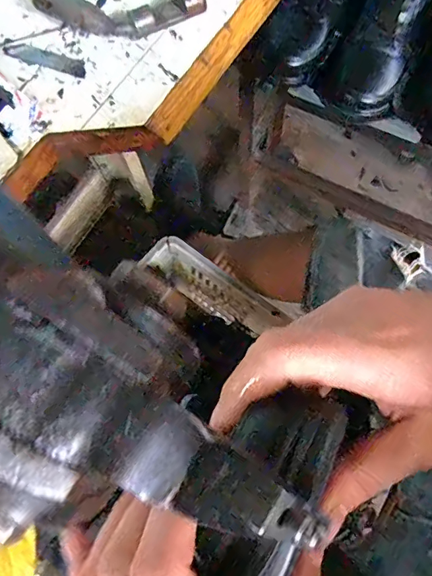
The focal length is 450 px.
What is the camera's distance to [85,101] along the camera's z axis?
416 millimetres

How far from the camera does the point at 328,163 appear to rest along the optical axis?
1223 millimetres

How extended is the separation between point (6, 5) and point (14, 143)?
172 mm

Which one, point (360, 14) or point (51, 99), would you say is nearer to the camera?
point (51, 99)

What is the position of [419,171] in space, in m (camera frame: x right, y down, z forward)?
(0.535, -0.307, 1.171)

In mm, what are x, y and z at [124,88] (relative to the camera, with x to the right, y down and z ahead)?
(-84, -185, 419)

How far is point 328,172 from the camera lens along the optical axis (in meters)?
1.245

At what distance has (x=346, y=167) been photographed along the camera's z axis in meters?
1.243

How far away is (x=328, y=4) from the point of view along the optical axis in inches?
23.14

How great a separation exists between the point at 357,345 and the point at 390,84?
21.39 inches

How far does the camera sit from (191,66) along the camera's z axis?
16.85 inches

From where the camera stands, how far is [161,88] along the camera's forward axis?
420mm

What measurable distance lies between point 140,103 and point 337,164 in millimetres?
935

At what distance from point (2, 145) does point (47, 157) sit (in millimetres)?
51

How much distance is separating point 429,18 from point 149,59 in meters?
0.382

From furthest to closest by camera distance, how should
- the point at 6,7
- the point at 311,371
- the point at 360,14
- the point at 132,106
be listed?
the point at 360,14 → the point at 6,7 → the point at 132,106 → the point at 311,371

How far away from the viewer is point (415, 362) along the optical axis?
0.577 feet

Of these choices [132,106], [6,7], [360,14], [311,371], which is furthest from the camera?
[360,14]

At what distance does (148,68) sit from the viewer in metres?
0.426

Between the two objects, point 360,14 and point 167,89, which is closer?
point 167,89

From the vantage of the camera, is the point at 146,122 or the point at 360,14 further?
the point at 360,14

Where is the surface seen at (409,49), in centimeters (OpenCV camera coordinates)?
(25.0, -30.8, 57.7)

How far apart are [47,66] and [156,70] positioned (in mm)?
104
